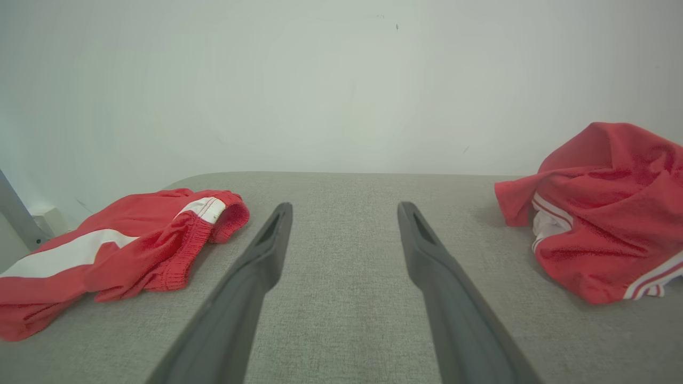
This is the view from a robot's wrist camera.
- What's the camera's distance to the spot at pixel (166,260) (cm)?
- 24.6 cm.
- Which has more distance from the camera: the spot at pixel (504,140) or the spot at pixel (508,49)?
- The spot at pixel (504,140).
- how about the spot at pixel (560,229), is it farther than 36 cm from the camera
- No.
- what is distance of the spot at pixel (315,84) to the camera
In cm, please.
- 56.2 cm.
- Measure the spot at pixel (560,229) to the spot at pixel (504,140), straight line. In cm, please.
- 41.3 cm.
- The spot at pixel (303,273) to the spot at pixel (304,116), how far (cm)?
- 43.4 cm.
- What distance separates the spot at pixel (304,116) from the camera (cm)?
- 59.3 cm.
- The spot at pixel (303,273) is less than 60 cm from camera, true?
- Yes.
